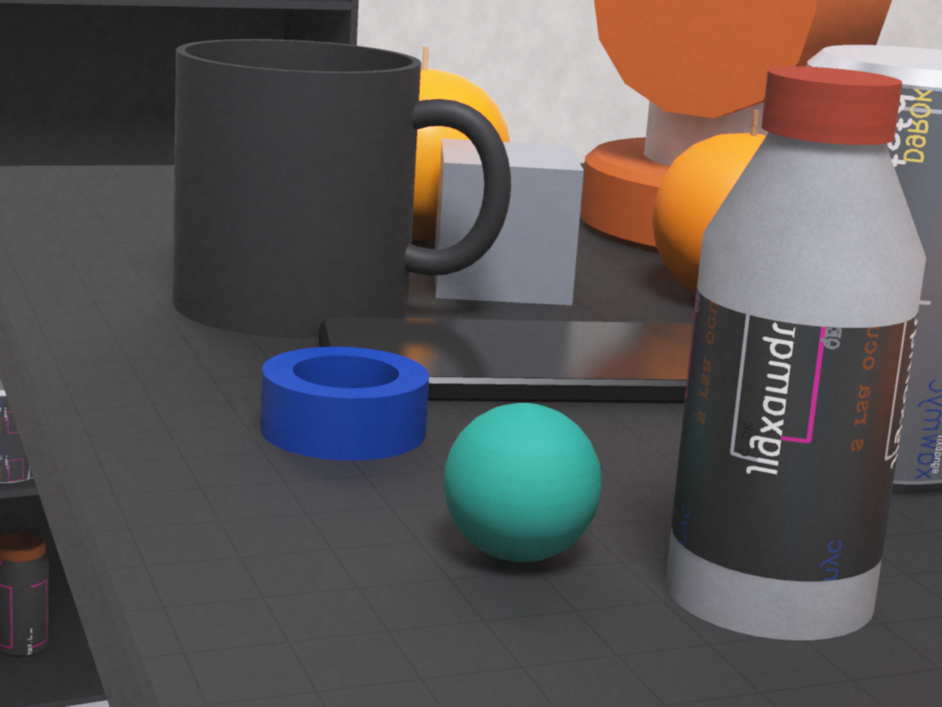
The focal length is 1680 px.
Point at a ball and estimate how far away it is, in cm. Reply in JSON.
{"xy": [522, 482], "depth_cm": 40.3}
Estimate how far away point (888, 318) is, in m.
0.374
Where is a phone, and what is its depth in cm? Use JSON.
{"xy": [531, 357], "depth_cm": 56.7}
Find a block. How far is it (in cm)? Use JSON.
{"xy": [527, 231], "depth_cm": 65.7}
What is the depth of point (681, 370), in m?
0.564
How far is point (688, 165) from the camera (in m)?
0.663
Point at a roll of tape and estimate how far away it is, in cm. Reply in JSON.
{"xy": [344, 411], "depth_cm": 48.1}
